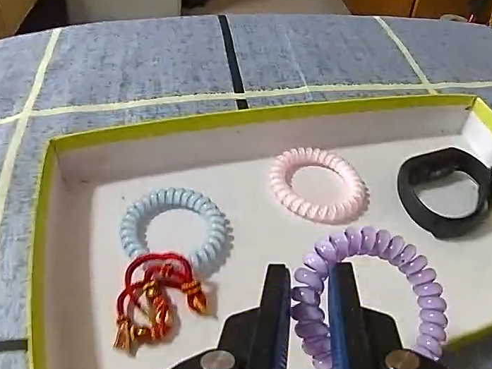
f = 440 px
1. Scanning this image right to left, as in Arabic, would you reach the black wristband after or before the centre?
Before.
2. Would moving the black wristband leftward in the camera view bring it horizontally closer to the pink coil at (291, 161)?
Yes.
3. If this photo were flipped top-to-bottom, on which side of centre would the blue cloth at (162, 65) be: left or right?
Left.
